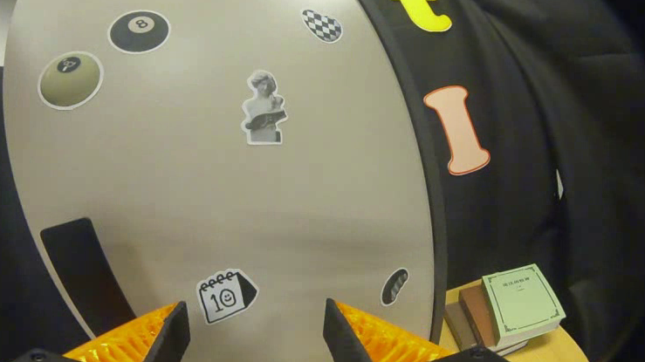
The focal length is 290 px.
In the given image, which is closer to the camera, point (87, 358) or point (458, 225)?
point (87, 358)

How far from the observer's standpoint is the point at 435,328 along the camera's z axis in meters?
0.354

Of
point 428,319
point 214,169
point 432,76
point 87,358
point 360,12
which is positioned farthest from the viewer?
point 432,76

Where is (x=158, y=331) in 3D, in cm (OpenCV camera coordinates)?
(-6.9, 7.8, 9.2)

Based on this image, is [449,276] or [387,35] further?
[449,276]

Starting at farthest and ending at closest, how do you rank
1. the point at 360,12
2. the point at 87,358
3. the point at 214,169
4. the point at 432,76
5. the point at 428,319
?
the point at 432,76, the point at 428,319, the point at 360,12, the point at 214,169, the point at 87,358

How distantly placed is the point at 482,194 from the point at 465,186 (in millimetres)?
76

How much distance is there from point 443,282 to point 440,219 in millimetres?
108

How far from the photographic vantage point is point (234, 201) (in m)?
0.183

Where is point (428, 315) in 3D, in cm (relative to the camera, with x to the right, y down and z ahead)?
(16.8, 21.4, 34.5)

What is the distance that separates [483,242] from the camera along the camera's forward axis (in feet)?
2.710

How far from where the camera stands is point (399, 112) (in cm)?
29.7

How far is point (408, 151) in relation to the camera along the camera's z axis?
303 millimetres

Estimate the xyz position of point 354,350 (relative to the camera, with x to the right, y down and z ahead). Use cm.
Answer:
(1.8, 7.9, 9.7)

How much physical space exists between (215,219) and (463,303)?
72.5 centimetres

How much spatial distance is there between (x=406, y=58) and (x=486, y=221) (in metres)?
0.647

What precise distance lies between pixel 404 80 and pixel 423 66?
2.091 feet

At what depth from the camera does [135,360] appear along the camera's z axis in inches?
2.59

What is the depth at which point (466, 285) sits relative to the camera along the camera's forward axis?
2.480 feet

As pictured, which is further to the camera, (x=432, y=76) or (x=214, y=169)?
(x=432, y=76)

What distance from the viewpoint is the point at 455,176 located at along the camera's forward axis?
32.26 inches

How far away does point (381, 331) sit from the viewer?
11.1 cm

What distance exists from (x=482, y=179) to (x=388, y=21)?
661 mm
